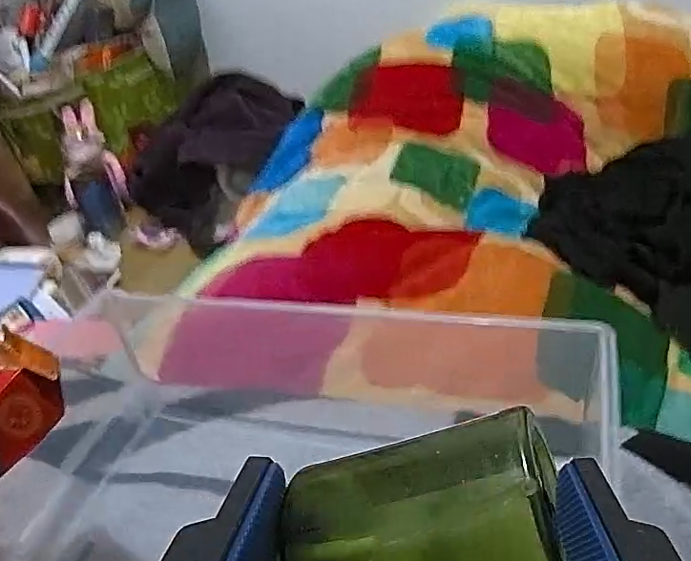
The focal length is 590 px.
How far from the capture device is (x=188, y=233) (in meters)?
1.039

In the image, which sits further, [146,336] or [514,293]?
[514,293]

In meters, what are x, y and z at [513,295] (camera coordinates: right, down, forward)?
(0.134, 0.011, 0.460)

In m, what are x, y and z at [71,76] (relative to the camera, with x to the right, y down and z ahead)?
(-0.825, -0.611, 1.551)

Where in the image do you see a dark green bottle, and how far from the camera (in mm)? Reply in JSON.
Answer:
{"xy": [428, 534], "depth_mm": 98}

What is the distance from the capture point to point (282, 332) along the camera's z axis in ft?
0.896

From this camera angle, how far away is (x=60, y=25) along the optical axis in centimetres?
161.0

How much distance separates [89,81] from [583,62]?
4.470 feet

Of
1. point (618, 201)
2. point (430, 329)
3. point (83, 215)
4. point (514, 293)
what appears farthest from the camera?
point (83, 215)

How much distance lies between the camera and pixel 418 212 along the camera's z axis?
64.2cm

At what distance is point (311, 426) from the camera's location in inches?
11.57

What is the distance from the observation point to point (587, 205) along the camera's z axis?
583 mm

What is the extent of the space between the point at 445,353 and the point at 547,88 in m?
0.632

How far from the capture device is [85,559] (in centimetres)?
24.3

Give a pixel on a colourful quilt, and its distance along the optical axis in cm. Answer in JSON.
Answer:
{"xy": [523, 170], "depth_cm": 71.6}

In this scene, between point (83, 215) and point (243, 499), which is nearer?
point (243, 499)

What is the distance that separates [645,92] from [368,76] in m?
0.386

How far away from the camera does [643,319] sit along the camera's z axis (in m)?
0.482

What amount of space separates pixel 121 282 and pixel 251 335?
792 mm
